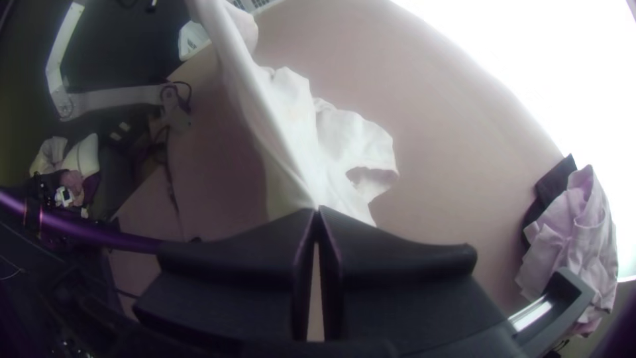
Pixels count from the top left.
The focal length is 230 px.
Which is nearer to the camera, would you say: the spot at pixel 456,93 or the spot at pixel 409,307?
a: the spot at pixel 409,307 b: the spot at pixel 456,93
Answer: a
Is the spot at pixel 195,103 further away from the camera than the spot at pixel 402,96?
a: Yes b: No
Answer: a
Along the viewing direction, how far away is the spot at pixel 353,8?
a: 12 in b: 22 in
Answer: b
